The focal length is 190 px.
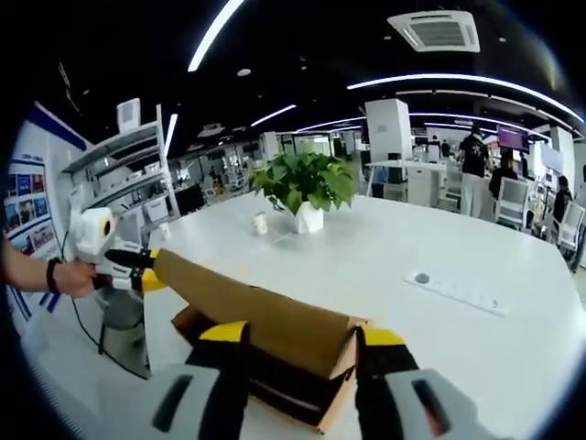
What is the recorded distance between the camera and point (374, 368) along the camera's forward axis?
2.52 inches

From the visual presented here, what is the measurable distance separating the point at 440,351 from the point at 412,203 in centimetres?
306.7

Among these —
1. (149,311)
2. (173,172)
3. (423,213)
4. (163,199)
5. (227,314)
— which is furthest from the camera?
(173,172)

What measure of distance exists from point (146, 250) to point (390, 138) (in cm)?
574.2

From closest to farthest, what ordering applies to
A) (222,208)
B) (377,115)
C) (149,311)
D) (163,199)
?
(149,311) → (222,208) → (163,199) → (377,115)

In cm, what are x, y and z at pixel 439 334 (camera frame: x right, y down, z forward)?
(25.1, 17.7, 24.9)

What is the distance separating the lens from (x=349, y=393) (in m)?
0.20

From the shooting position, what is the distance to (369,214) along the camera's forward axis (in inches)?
32.72

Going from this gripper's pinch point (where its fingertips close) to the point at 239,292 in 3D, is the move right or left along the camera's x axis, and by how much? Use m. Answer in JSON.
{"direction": "left", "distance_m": 0.056}

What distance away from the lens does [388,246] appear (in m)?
0.56

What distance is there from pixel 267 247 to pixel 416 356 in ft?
1.84

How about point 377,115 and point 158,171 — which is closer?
point 158,171

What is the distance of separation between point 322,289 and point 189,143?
675.6 centimetres

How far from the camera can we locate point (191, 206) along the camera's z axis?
2357 millimetres

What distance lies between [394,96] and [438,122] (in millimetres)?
1966

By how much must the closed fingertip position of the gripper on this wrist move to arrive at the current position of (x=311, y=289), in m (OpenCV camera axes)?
(0.013, 0.069, 0.311)

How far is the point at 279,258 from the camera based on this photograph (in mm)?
584

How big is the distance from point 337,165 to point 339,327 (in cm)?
60.4

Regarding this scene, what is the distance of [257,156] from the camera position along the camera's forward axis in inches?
247.91

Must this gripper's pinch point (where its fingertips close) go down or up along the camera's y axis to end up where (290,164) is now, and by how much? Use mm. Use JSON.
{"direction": "up", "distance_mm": 268}

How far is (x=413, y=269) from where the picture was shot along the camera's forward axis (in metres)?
0.43

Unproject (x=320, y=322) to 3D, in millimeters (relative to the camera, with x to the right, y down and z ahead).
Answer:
(10, 48, 99)

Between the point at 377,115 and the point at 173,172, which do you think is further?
the point at 173,172

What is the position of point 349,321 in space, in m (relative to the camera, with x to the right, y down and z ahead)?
(0.026, 0.046, 0.094)

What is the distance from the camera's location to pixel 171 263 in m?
0.20

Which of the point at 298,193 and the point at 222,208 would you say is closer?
the point at 298,193

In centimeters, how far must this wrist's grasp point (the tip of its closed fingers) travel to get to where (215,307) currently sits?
7.8
